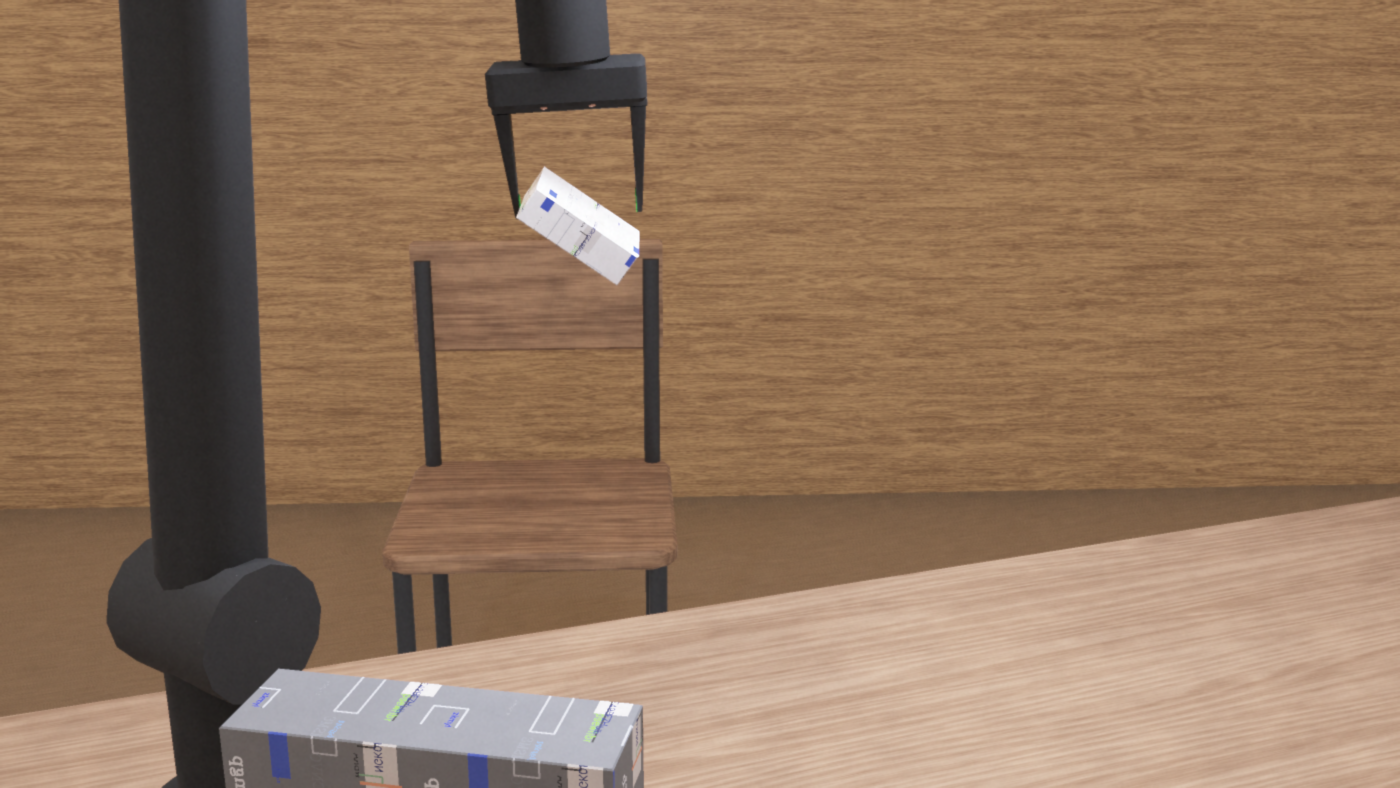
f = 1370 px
Compute the depth of the box located at (580, 226) in camera coordinates. (in m) Use a full sentence.
=> In camera coordinates, the box located at (580, 226) has a depth of 0.98 metres.
Compute the depth of pixel (935, 230) in camera coordinates. (in m) Use a full sentence.
=> In camera coordinates, pixel (935, 230) has a depth of 3.34 metres.
Compute the depth of pixel (1130, 28) in camera coordinates. (in m) Use a full sentence.
=> In camera coordinates, pixel (1130, 28) has a depth of 3.22 metres.
Compute the depth of pixel (1225, 445) in camera coordinates. (in m) Use a full sentence.
=> In camera coordinates, pixel (1225, 445) has a depth of 3.54 metres.
Compute the depth of pixel (898, 65) in camera coordinates. (in m) Use a full sentence.
=> In camera coordinates, pixel (898, 65) has a depth of 3.22 metres.
